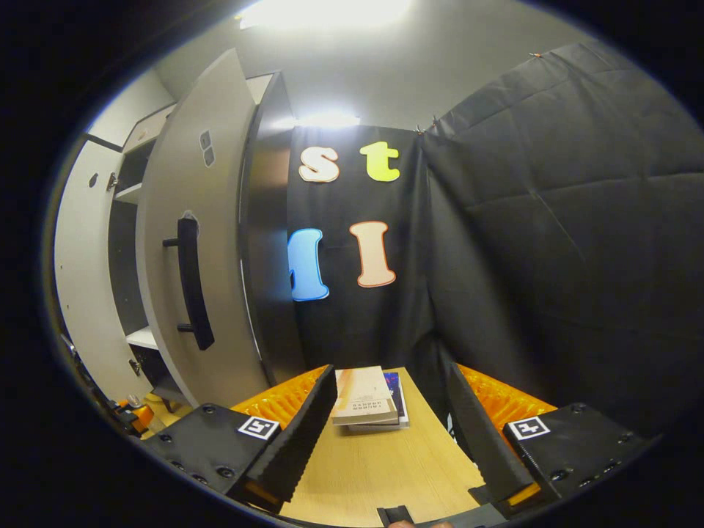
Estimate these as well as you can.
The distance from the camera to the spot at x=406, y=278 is 106.4 centimeters.
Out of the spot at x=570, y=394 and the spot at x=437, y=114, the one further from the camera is the spot at x=437, y=114.
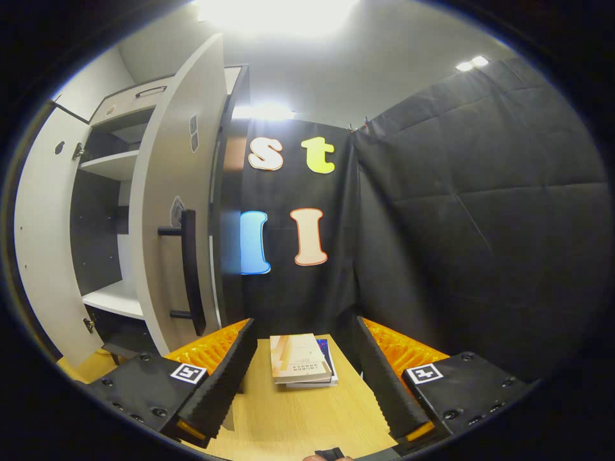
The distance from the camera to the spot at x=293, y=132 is 110.4 centimeters.
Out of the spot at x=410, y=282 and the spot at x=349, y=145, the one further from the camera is the spot at x=349, y=145.
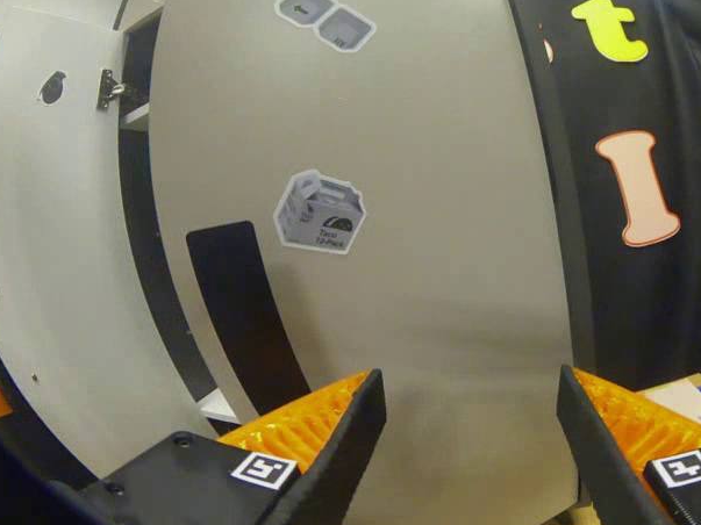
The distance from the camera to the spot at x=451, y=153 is 25.0 centimeters.
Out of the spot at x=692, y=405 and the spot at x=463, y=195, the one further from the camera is the spot at x=692, y=405.
